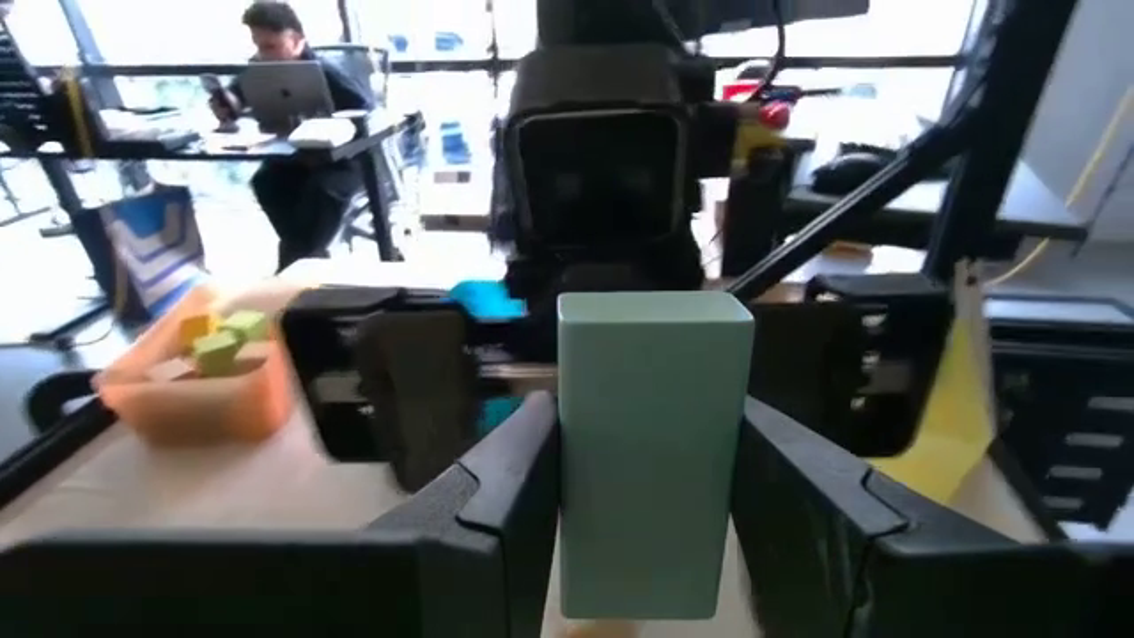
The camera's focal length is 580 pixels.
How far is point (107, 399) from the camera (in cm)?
43.6
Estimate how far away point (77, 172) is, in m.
2.355
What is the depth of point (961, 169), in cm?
46.4
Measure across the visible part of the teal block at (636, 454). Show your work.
Actual span ~ 2.8 cm
Opposite edges: (562, 454), (734, 454)
Span in pixels = 734 - 562 = 172 px
